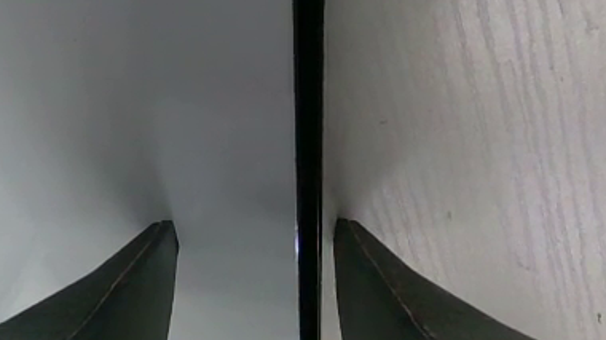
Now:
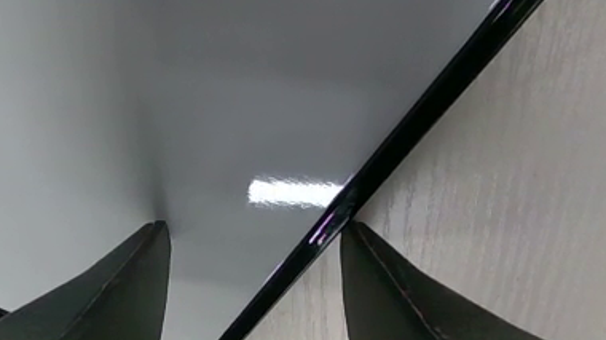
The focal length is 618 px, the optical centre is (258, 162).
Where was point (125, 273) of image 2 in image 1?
on the gripper
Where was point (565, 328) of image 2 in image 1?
out of view
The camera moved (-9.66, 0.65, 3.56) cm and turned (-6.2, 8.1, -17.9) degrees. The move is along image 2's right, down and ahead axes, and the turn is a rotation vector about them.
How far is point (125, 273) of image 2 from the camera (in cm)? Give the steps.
Same point in image 1: it moves with the camera, so can't triangulate
Depth ≈ 10.7 cm
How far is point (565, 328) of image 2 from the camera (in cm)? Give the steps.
Same point in image 1: out of view, so can't triangulate
Depth ≈ 17.1 cm
